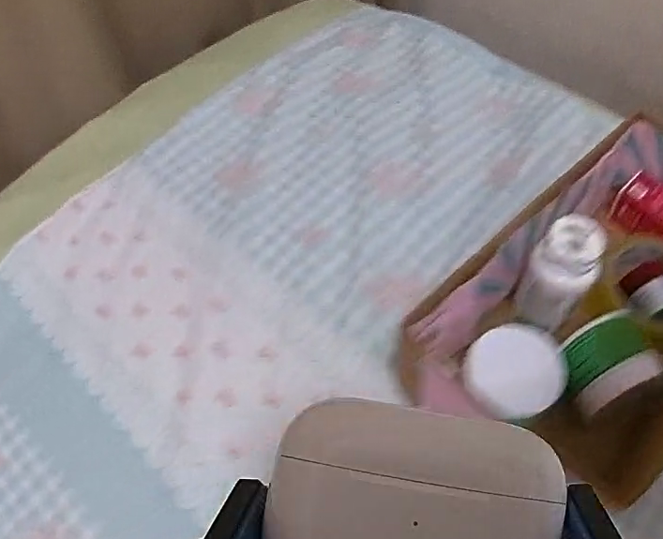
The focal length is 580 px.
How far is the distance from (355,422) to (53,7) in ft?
2.177

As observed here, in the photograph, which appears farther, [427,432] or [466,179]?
[466,179]

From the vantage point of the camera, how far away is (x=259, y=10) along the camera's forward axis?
85.3cm

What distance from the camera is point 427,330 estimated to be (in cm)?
36.1

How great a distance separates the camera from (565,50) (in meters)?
0.759

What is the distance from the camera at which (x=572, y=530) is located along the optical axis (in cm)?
8.9

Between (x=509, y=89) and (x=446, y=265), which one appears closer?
(x=446, y=265)

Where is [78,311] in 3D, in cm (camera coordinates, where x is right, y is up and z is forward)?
(-22.9, -3.1, 48.4)

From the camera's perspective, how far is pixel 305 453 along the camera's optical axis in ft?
0.321

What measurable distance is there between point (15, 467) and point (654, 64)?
86.2 centimetres

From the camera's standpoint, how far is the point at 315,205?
529 millimetres

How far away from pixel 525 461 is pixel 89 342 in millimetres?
445

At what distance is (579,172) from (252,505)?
389 millimetres

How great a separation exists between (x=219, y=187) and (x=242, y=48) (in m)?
0.263

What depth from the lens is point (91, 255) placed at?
1.696 ft

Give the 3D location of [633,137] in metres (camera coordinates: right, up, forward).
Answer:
(0.260, 0.126, 0.451)

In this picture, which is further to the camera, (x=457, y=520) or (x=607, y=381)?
(x=607, y=381)

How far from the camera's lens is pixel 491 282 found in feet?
1.308

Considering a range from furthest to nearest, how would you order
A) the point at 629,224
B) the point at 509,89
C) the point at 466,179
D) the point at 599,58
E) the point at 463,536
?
the point at 599,58 > the point at 509,89 > the point at 466,179 > the point at 629,224 > the point at 463,536

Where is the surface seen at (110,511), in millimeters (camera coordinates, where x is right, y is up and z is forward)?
(-171, -172, 380)

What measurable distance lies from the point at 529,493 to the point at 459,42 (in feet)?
2.203

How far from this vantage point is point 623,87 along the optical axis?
72.4 centimetres

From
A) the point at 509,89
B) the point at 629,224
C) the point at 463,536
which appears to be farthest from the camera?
the point at 509,89
